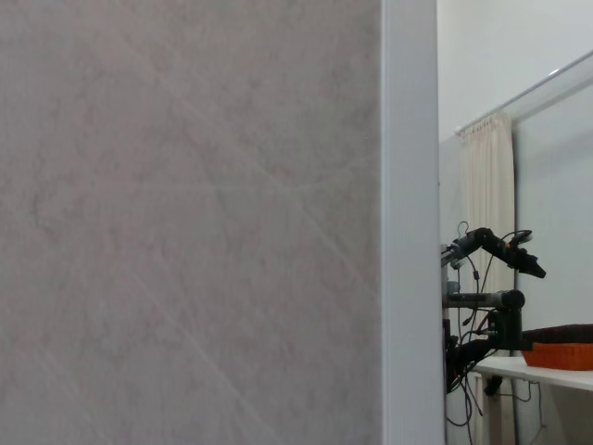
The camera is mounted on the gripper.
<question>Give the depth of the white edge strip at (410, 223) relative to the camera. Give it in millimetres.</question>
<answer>534 millimetres</answer>
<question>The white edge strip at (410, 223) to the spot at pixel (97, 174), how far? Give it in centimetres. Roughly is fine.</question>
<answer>29 centimetres</answer>
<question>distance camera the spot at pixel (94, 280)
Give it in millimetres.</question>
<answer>475 millimetres</answer>
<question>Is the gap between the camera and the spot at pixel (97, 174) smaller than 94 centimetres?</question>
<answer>yes</answer>
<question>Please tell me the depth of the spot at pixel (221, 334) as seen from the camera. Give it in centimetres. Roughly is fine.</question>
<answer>49 centimetres</answer>
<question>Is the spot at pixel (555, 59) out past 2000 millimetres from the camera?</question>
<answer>yes</answer>
